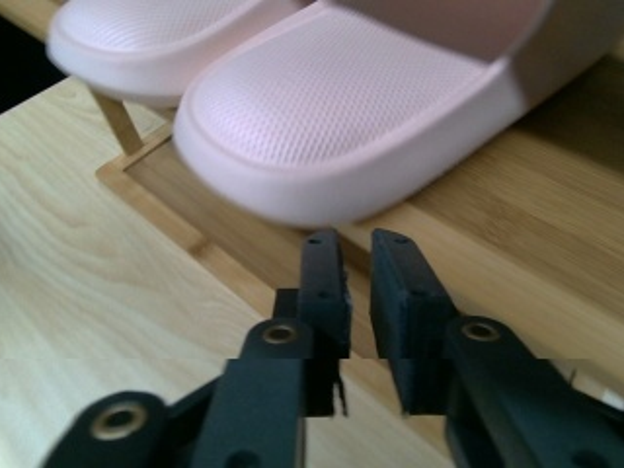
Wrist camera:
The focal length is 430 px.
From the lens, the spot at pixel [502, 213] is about 151 millimeters away.
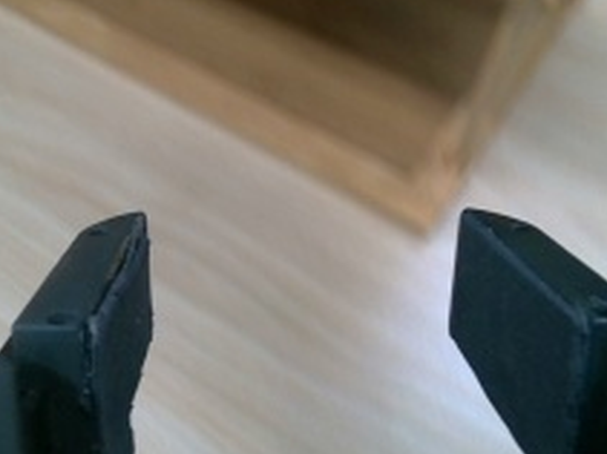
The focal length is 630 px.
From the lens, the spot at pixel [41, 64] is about 347 millimeters away.
